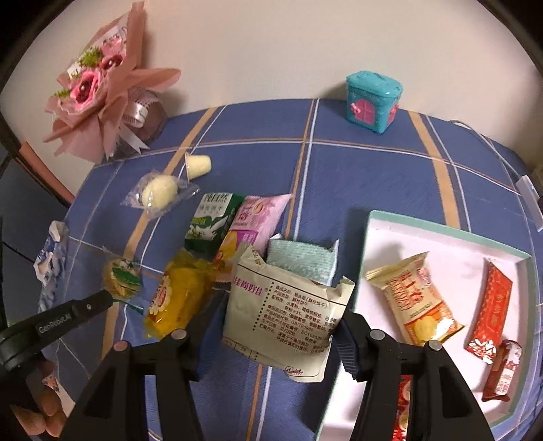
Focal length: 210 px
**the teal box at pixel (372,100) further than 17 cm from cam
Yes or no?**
Yes

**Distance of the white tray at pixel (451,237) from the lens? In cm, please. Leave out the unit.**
17.4

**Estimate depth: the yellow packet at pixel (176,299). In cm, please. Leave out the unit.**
17.3

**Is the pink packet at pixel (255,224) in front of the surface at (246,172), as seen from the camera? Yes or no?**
Yes

